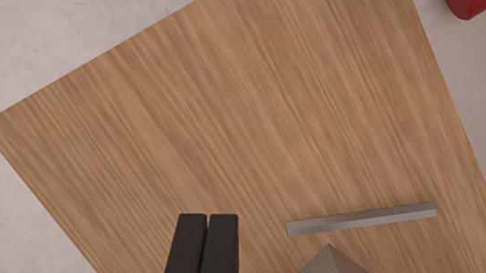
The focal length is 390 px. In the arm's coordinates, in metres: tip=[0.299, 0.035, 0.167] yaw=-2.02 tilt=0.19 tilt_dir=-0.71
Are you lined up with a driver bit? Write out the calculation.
Driver bit: pixel (360, 219)
Going straight down, the gripper lands at: (222, 128)
Gap right in the picture ≈ 0.069 m
Gap up in the picture ≈ -0.046 m
Picture right, in the arm's axes = (cos(yaw), sin(yaw)) = (cos(-2.02), sin(-2.02)) = (-0.434, -0.901)
Picture up, in the arm's axes = (-sin(yaw), cos(yaw)) = (0.901, -0.434)
Move = gap right * picture right + gap up * picture up = 0.069 * (-0.434, -0.901) + (-0.046) * (0.901, -0.434) = (-0.071, -0.042) m
Target = tip + move = (0.299, 0.035) + (-0.071, -0.042) = (0.228, -0.007) m
Length of the move = sqrt((-0.071)^2 + (-0.042)^2) = 0.082 m
Lined up (within 0.02 m)? 0.082 >= 0.02, so no
